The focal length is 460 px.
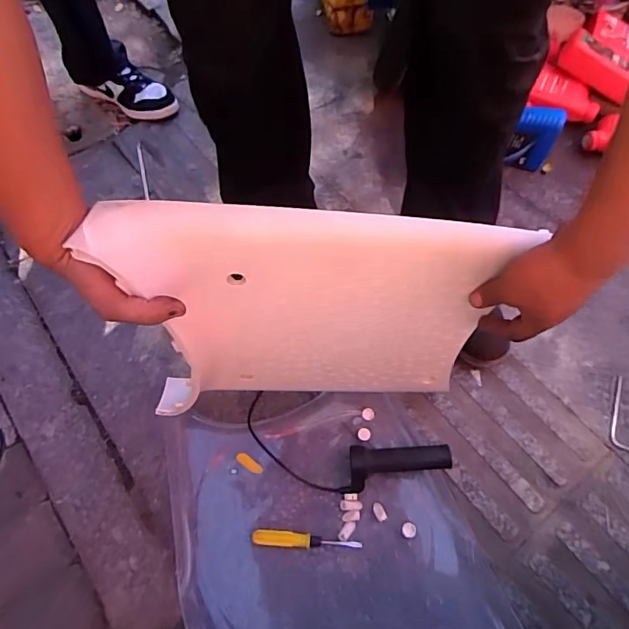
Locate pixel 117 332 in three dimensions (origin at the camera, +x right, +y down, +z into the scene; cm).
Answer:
(-34.9, 3.2, 81.5)

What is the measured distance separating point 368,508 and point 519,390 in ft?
1.051

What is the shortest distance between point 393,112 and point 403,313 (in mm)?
744

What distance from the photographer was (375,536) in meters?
0.654

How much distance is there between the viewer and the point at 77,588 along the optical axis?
2.053 feet

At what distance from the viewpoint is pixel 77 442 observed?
72.0 centimetres

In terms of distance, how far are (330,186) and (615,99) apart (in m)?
0.658

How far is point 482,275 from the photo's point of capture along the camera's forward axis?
1.521 ft

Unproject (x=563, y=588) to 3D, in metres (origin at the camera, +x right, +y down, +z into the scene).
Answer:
(0.339, 0.373, 0.628)

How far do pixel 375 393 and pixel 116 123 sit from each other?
0.883m

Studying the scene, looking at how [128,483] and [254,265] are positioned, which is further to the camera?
[128,483]

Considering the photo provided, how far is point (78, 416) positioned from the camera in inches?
29.03

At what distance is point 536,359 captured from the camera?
0.793 metres

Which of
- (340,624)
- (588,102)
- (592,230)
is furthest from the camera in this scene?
(588,102)

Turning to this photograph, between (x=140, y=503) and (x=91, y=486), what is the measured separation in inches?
3.21

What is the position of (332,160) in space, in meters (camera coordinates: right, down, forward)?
(0.041, -0.342, 1.025)

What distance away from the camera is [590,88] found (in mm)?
1036

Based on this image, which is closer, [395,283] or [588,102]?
[395,283]

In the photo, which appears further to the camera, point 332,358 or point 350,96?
point 350,96

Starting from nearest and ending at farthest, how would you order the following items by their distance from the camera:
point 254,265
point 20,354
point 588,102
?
point 254,265, point 20,354, point 588,102

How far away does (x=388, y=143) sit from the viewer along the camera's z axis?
3.417 ft

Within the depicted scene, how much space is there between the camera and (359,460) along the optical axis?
0.655 meters

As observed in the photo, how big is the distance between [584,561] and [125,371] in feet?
2.487
